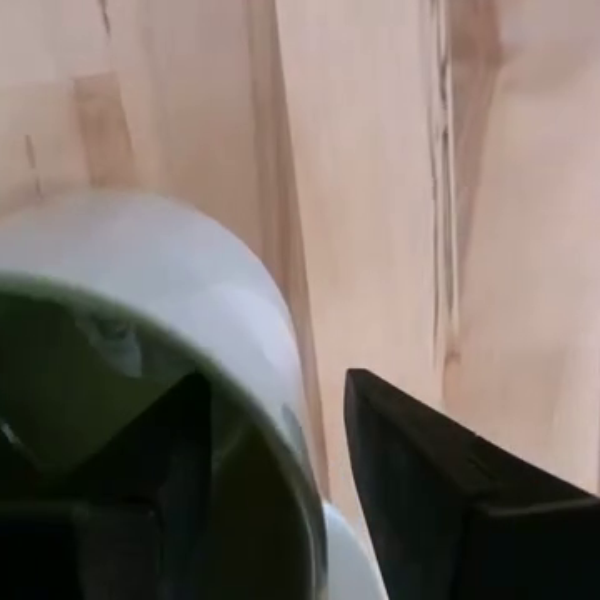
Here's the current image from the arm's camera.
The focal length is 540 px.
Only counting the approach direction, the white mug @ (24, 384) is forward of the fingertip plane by five centimetres.
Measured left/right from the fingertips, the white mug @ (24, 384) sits seven centimetres to the left.
